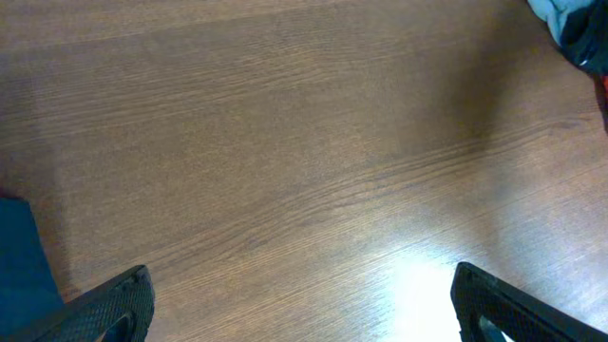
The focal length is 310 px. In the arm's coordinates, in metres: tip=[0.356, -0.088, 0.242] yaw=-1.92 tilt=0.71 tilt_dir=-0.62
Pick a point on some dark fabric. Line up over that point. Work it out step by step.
Dark fabric: pixel (30, 298)
Where the gripper would land: (251, 252)
Error right in the picture ≈ -0.181 m
Error up in the picture ≈ -0.037 m
Picture right, in the arm's axes = (cos(yaw), sin(yaw)) = (cos(-1.92), sin(-1.92)) = (-0.342, -0.940)
Picture up, in the arm's axes = (-sin(yaw), cos(yaw)) = (0.940, -0.342)
Move = error right · picture right + error up · picture up = -0.181 · (-0.342, -0.940) + (-0.037) · (0.940, -0.342) = (0.027, 0.183) m
Target = tip + move = (0.356, -0.088) + (0.027, 0.183) = (0.383, 0.095) m
Distance to move = √(0.027² + 0.183²) = 0.185 m
Lined up before the move (within 0.02 m)? 0.185 ≥ 0.02, so no
